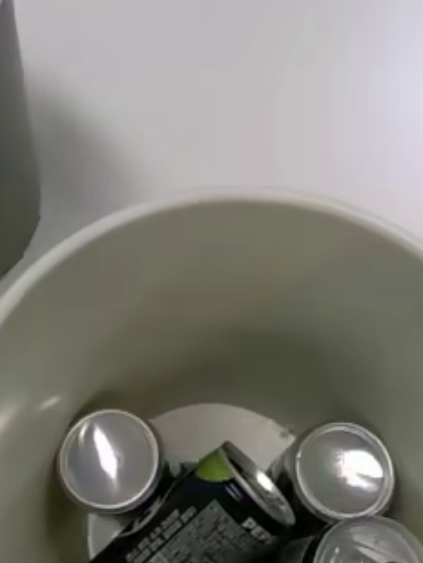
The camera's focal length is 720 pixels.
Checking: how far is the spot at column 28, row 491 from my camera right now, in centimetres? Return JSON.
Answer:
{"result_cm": 30.7}
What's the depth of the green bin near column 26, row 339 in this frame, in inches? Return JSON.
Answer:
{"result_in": 10.4}
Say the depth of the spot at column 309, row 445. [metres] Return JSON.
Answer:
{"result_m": 0.346}
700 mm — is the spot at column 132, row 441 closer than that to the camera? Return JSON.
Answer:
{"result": true}
